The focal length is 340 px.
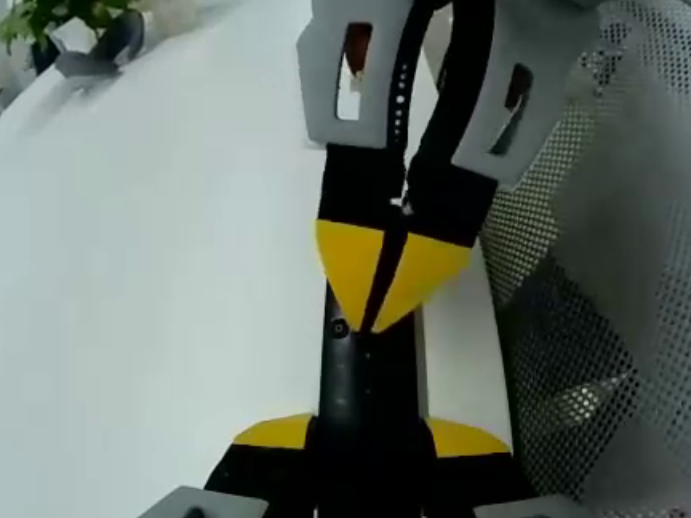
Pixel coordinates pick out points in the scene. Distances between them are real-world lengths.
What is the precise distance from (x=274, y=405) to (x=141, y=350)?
0.08 metres

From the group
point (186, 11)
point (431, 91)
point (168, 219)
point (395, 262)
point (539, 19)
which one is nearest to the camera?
point (539, 19)

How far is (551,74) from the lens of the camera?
0.07m

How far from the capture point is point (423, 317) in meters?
0.16

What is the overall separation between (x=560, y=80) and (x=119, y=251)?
249mm

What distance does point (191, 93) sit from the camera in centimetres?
29.7

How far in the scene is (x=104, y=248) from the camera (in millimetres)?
193

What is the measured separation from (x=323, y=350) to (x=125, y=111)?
356mm

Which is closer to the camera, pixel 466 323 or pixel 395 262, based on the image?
pixel 395 262

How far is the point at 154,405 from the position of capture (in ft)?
0.45

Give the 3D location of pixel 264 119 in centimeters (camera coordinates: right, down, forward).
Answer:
(-6.7, -11.3, 25.3)

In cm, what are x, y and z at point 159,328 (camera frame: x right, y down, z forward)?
(-10.1, 3.8, 16.1)

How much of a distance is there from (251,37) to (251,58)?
8.4 cm

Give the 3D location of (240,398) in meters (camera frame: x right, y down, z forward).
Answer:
(-0.049, 0.064, 0.141)

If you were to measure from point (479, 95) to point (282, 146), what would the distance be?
174 mm

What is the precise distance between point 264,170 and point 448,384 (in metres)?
0.17

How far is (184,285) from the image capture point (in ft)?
0.57

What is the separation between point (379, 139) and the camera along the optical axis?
3.70 inches

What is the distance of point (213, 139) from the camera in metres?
0.24

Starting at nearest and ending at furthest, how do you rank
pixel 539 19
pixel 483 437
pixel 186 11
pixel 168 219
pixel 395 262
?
pixel 539 19 → pixel 483 437 → pixel 395 262 → pixel 168 219 → pixel 186 11

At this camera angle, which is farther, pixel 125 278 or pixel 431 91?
pixel 431 91

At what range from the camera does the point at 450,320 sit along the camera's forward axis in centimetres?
15.5

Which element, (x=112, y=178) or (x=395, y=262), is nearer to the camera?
(x=395, y=262)
